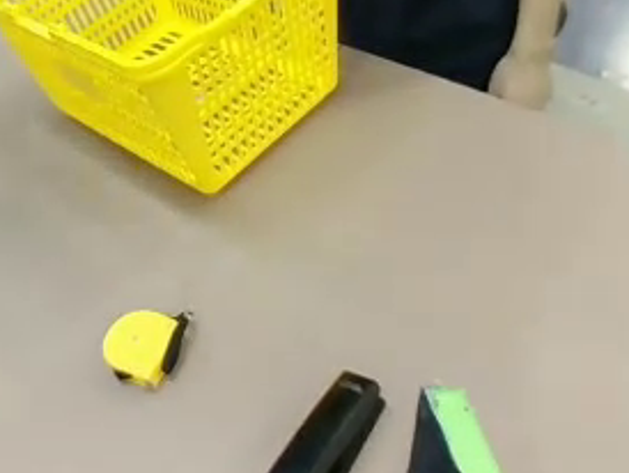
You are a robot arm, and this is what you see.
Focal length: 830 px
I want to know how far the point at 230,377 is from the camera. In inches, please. 25.3 in
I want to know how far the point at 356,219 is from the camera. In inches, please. 28.7 in
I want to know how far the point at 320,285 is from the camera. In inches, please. 27.0 in
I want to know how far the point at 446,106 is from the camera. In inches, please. 31.4 in
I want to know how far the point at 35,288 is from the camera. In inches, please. 29.3 in
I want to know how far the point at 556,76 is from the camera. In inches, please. 86.6 in
